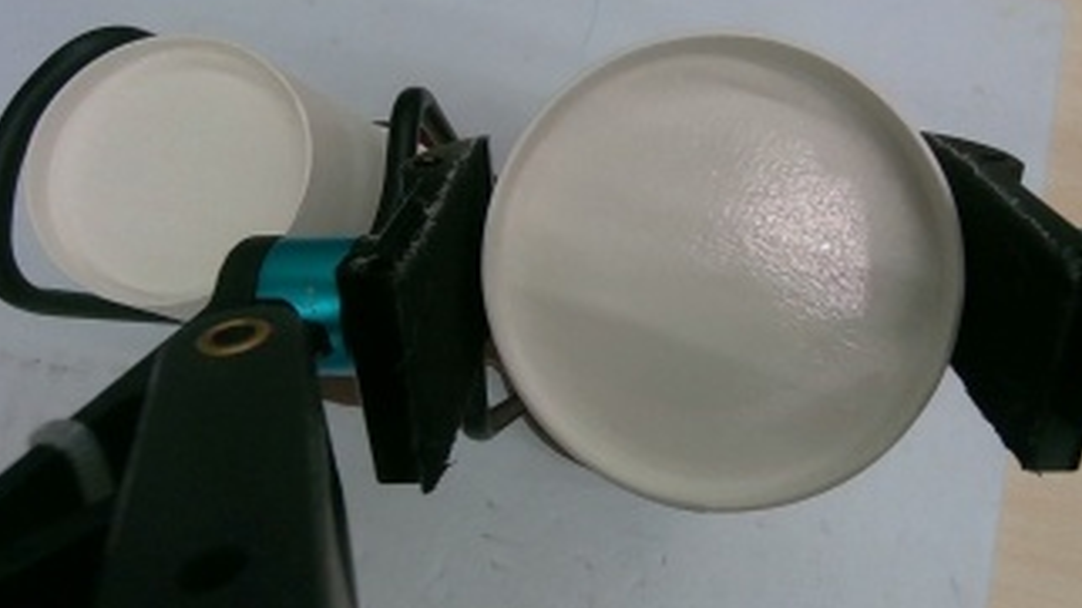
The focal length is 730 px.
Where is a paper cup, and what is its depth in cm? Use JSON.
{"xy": [193, 152], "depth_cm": 14.1}
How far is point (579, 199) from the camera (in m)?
0.095
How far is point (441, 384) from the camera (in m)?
0.087
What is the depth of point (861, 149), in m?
0.095
